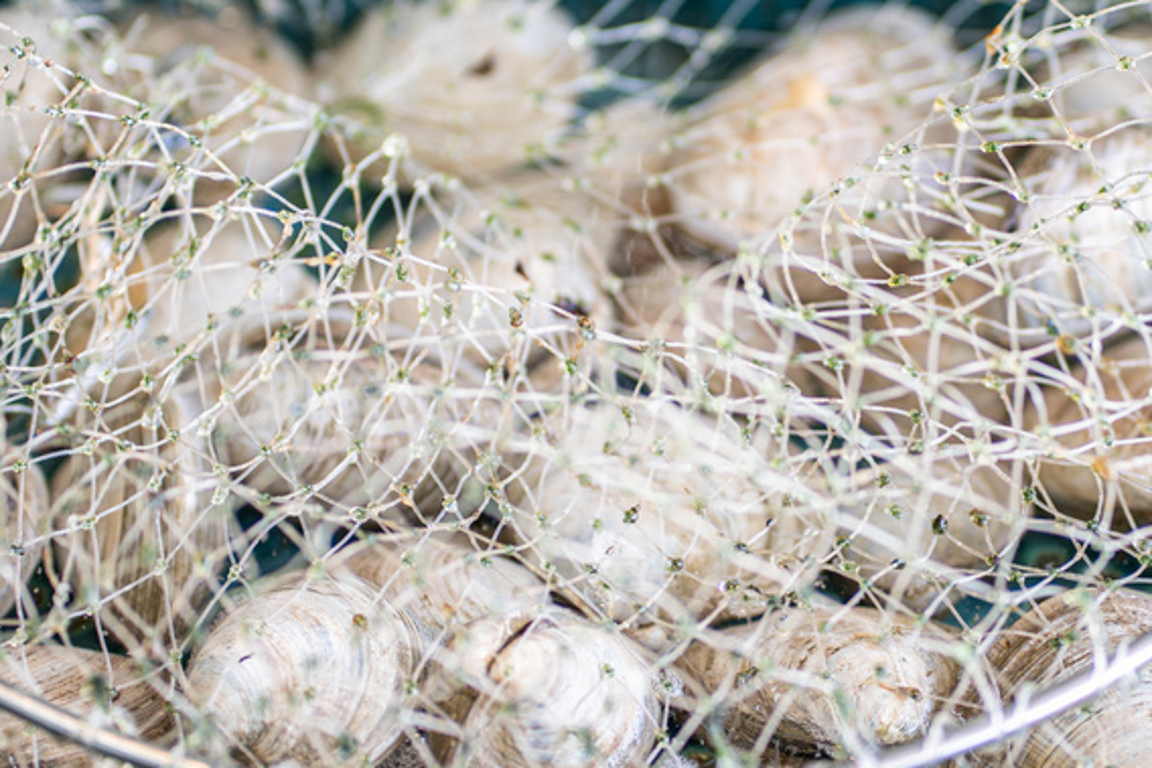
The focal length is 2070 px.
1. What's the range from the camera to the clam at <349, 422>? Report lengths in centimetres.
The range from the camera to the clam at <349, 422> is 56.0 centimetres.
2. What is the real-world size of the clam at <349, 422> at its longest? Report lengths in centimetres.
Judging from the image, the clam at <349, 422> is about 8.7 centimetres long.
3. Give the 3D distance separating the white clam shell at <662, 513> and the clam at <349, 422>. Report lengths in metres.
From the white clam shell at <662, 513> to the clam at <349, 422> it is 0.092 metres.
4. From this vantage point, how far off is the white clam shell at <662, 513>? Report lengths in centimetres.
Along the camera's viewing axis, the white clam shell at <662, 513> is 53.5 centimetres out.
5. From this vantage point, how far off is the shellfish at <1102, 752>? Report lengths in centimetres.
The depth of the shellfish at <1102, 752> is 49.6 centimetres.
